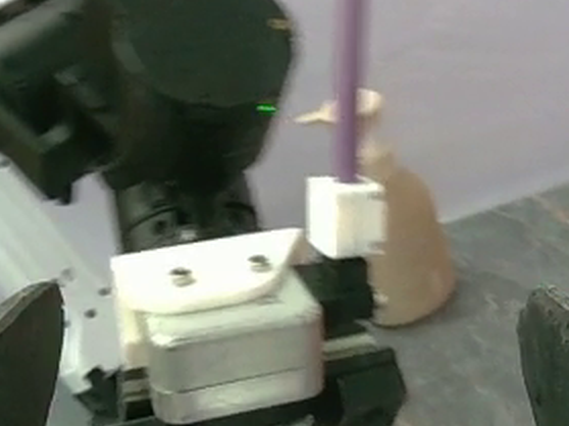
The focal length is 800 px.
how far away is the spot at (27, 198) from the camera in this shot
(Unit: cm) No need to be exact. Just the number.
53
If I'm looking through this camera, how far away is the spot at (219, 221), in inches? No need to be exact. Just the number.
11
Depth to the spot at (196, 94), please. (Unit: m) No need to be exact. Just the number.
0.23
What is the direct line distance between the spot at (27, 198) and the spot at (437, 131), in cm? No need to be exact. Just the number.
46
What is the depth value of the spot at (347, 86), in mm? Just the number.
199
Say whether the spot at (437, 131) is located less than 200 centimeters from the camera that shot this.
Yes
